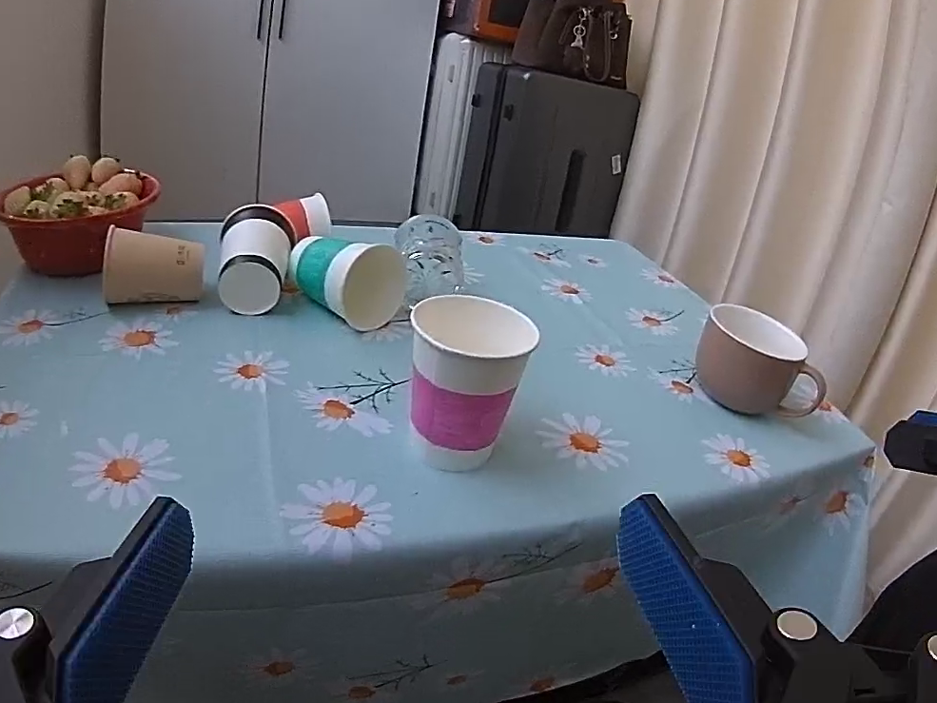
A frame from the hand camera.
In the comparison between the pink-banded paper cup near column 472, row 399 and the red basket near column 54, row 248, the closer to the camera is the pink-banded paper cup.
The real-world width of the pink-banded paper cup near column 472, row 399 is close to 5.9 cm.
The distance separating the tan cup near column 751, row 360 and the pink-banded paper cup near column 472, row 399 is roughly 26.1 cm.
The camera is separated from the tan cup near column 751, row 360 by 41.8 cm.
